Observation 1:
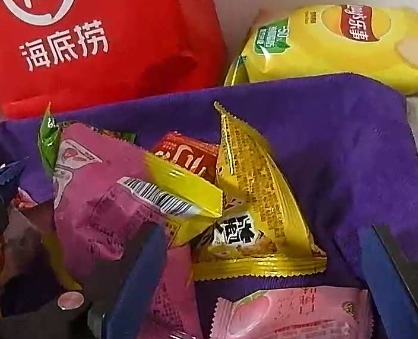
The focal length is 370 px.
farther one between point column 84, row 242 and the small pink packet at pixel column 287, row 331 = Point column 84, row 242.
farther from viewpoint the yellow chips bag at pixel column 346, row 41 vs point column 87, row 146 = The yellow chips bag at pixel column 346, row 41.
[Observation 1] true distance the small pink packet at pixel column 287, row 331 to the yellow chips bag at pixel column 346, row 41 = 224 mm.
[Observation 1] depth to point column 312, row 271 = 168 mm.
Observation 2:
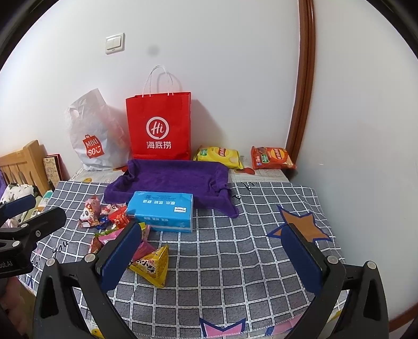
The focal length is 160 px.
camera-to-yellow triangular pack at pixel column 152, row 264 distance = 240 mm.
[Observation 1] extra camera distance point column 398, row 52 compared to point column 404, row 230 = 109 mm.
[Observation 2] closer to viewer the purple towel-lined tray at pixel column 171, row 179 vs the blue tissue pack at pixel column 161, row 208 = The blue tissue pack.
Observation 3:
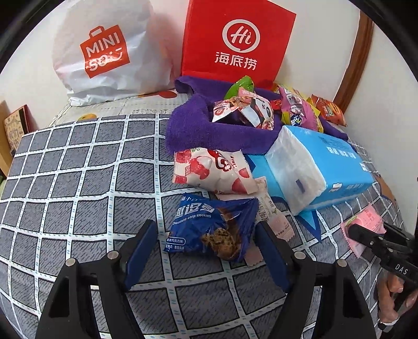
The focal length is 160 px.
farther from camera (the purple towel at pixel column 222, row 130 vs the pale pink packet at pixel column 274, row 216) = The purple towel.
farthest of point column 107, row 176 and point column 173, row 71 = Point column 173, row 71.
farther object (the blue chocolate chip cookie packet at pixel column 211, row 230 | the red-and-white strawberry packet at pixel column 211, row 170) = The red-and-white strawberry packet.
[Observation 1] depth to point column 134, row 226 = 158 mm.
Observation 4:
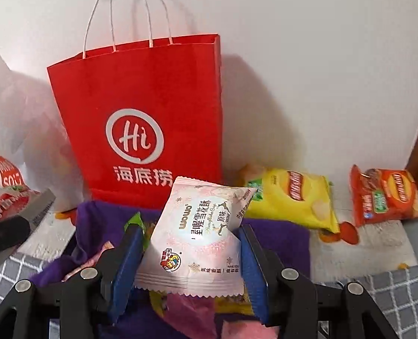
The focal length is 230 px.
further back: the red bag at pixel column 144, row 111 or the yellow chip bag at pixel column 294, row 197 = The yellow chip bag.
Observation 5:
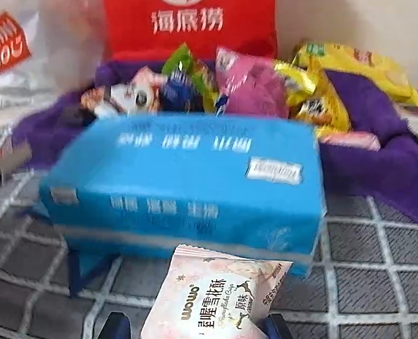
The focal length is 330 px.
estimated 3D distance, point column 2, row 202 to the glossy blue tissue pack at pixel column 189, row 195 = 199 mm.
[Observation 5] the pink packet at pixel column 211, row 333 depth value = 97 mm.
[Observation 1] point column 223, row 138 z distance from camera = 177 mm.
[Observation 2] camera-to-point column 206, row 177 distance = 558 mm.
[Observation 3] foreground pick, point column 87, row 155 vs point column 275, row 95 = Point column 87, row 155.
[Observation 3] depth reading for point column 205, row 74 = 295 mm.
